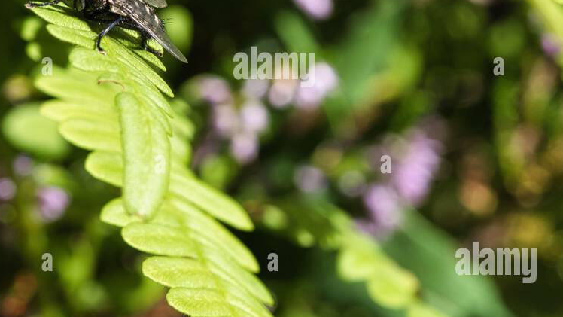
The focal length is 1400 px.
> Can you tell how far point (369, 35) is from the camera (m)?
0.154 m
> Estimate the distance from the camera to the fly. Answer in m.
0.096 m
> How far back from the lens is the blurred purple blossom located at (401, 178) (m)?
0.153 m
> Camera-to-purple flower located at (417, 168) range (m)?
0.154 m
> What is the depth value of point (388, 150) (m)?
0.155 m
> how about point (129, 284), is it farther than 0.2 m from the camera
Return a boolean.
False
